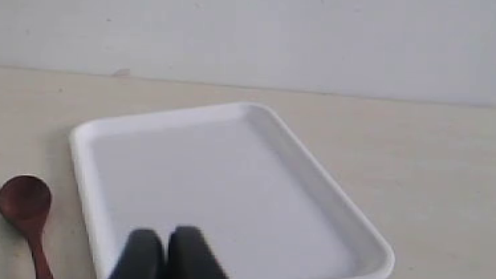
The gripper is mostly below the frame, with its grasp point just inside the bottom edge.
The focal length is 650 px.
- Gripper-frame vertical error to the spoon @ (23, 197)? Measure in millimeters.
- down 174 mm
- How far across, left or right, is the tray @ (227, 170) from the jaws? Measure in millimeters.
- right 55 mm
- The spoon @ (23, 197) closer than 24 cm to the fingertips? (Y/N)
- N
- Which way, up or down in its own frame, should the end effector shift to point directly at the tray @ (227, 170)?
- down
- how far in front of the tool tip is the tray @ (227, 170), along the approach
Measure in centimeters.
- approximately 40.1 cm
